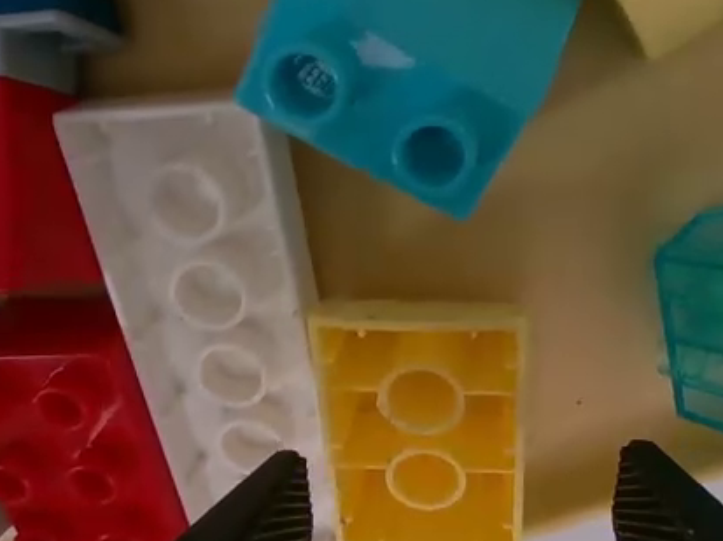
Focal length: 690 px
Q1. I need to line up with the white brick. How far sideways?
(a) left: 0.041 metres
(b) right: 0.041 metres
A1. a

Q2. What planar move lines the claw up with the wooden tray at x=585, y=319, no forward motion?
(a) left: 0.022 metres; up: 0.006 metres
(b) right: 0.022 metres; up: 0.006 metres
A2. b

Q3. By how much should the gripper move forward to bring its tips level with the wooden tray?
(a) 0.020 metres
(b) 0.033 metres
(c) 0.012 metres
A3. b

Q4. How much lateral travel brings the tool tip in line with the yellow block?
A4. Left: 0.007 metres.

Q5. How far from the camera would you say the white brick is?
(a) 0.056 metres
(b) 0.110 metres
A5. b

